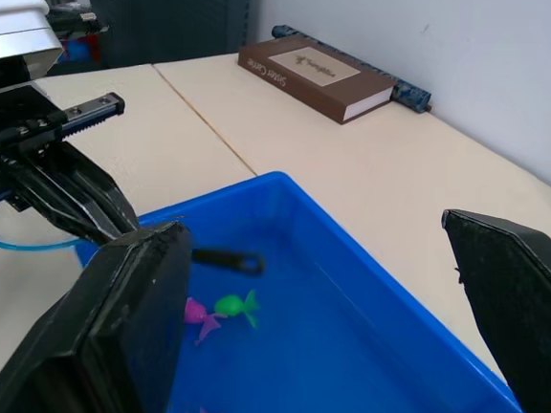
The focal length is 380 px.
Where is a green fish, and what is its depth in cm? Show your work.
Position in the image: (231, 305)
Opposite edges: (215, 304), (257, 309)
Span in the image = sqrt((257 - 215)**2 + (309 - 304)**2) = 42 px
Physical span ~ 3.6 cm
Depth = focal length * physical span / span in the image = 380 * 3.6 / 42 = 32.6 cm
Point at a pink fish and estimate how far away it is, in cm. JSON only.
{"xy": [197, 315], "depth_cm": 29.3}
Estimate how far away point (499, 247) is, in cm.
7.5
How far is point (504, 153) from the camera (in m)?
0.631
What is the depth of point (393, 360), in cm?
29.6
